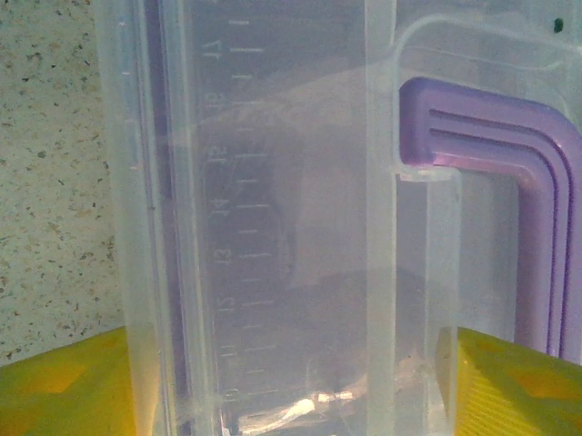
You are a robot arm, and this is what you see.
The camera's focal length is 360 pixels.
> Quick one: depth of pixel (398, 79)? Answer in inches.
Estimated at 8.9 inches.
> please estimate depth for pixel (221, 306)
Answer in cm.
Maybe 19.8 centimeters.
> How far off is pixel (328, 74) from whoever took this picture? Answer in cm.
20.6 centimeters from the camera.
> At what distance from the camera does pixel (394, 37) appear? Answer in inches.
It's 8.7 inches away.
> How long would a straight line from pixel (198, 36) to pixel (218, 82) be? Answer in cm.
~2.4 centimeters
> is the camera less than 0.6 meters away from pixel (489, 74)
yes
